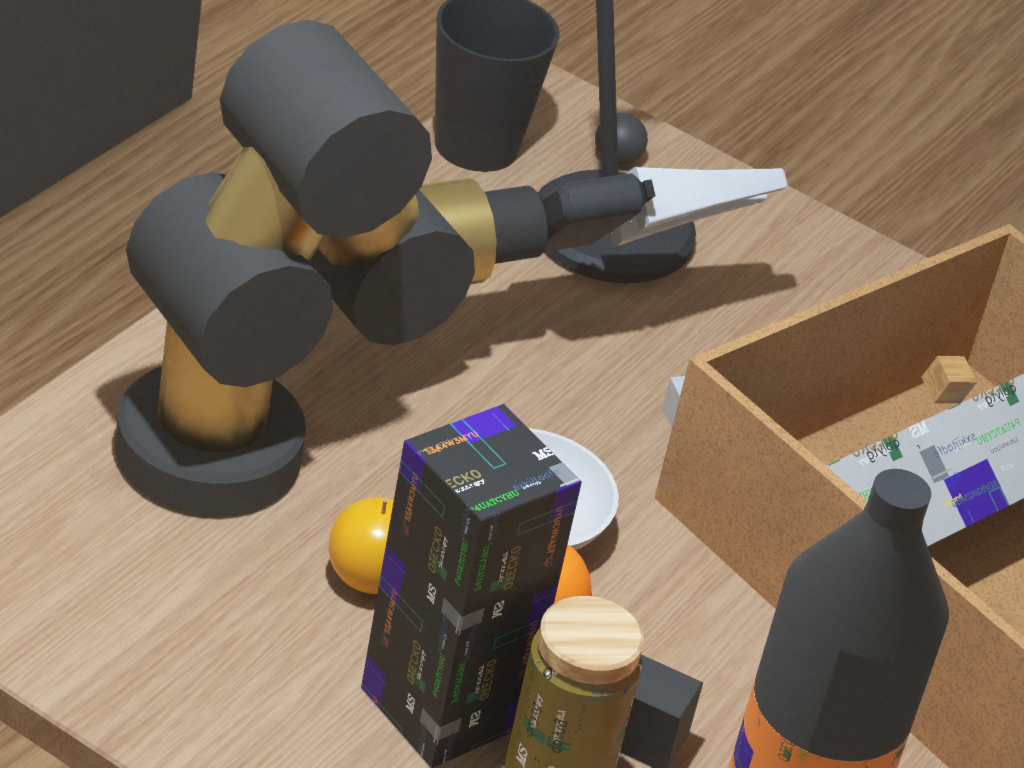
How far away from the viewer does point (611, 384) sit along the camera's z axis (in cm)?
200.7

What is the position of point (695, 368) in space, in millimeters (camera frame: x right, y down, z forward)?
(116, -10, 1847)

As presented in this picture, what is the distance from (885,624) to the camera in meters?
1.499

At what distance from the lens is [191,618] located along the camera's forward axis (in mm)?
1775

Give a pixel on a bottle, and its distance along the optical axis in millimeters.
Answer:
[850, 641], 1502 millimeters

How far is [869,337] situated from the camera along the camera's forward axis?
6.454ft

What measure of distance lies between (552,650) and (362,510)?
0.211 meters

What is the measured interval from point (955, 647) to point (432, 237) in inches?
16.56

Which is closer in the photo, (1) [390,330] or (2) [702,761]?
(2) [702,761]

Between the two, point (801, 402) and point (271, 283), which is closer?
point (271, 283)

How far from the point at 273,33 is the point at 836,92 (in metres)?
2.165

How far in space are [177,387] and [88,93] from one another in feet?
5.349

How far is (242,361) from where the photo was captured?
177.4cm

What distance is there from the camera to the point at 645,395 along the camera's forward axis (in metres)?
2.004

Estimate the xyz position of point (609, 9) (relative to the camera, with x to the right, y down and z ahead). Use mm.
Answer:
(67, -256, 2000)

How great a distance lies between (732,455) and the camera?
6.055 feet

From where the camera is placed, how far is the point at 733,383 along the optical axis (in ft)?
6.190

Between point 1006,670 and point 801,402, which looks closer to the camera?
point 1006,670

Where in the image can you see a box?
(466, 580)
